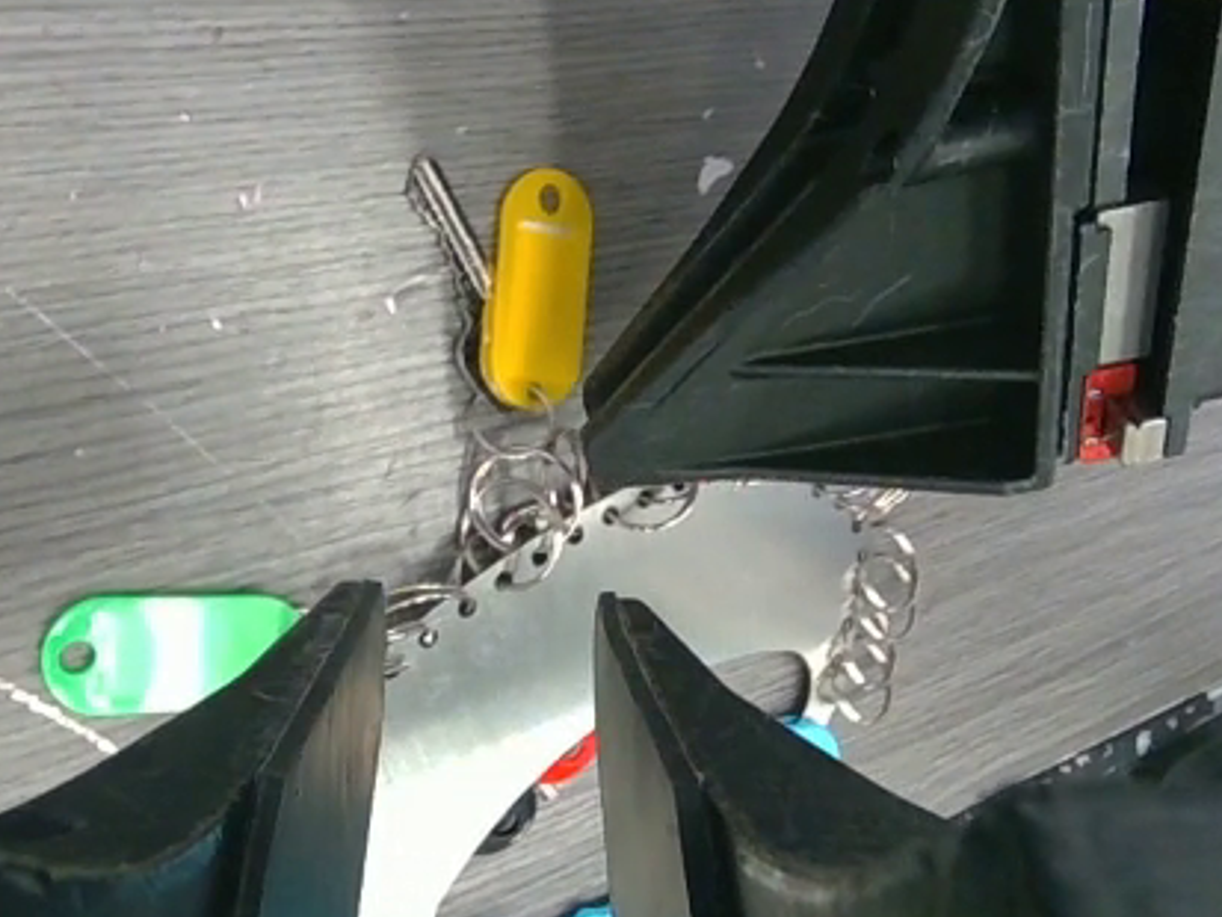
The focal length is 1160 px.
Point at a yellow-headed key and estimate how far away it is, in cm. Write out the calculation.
Location: (542, 252)
Edge pixels: (526, 408), (551, 169)
Apparent size = sqrt((551 - 526)^2 + (408 - 169)^2) = 240 px
Actual size: about 4.9 cm
Distance from the camera = focal length * actual size / apparent size = 1160 * 4.9 / 240 = 23.7 cm
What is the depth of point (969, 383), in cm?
19.8
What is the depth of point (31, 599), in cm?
20.2
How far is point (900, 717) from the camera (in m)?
0.32
